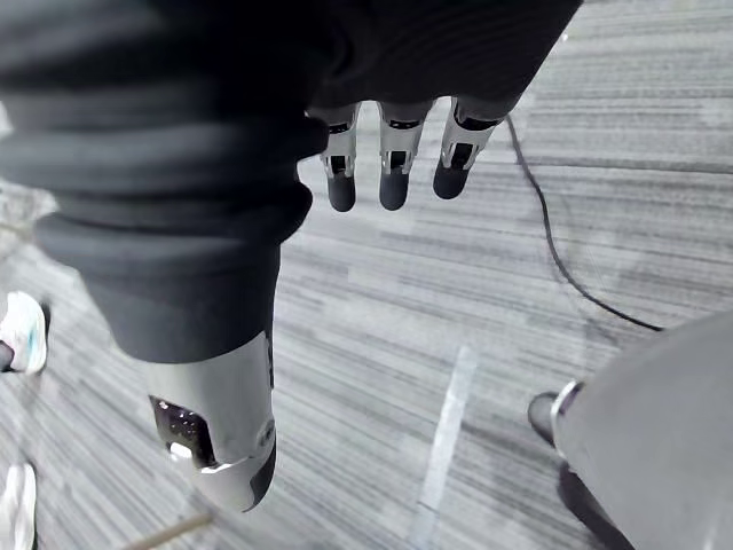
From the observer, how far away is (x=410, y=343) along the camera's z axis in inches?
24.01

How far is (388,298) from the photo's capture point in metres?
0.647

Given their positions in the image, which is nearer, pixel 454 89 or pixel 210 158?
pixel 210 158

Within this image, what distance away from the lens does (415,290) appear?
0.626 m

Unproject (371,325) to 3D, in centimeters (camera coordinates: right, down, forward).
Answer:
(2.8, 7.3, 65.2)

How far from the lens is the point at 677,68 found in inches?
19.65

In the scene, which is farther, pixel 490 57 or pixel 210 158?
pixel 490 57

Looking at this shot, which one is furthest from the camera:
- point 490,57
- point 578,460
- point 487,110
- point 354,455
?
point 354,455

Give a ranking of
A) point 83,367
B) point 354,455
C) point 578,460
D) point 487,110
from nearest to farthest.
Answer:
point 487,110, point 578,460, point 354,455, point 83,367

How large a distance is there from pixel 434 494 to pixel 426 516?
3.5cm

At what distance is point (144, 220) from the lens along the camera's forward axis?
4.5 centimetres

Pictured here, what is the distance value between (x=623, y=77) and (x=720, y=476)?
0.642m

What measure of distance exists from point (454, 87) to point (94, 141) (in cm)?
6.4

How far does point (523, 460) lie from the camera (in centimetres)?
49.5

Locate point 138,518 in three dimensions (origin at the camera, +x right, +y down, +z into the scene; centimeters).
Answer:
(-53.4, 56.7, 84.7)

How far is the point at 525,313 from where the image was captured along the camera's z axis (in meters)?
0.536

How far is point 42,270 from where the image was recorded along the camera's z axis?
139.8cm

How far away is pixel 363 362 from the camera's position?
2.112 ft

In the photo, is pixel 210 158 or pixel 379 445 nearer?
pixel 210 158

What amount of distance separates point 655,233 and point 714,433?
0.491 meters

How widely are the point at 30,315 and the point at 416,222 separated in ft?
4.466

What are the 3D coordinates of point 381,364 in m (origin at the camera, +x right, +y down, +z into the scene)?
(0.046, 0.140, 0.626)

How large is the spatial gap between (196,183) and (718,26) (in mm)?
789
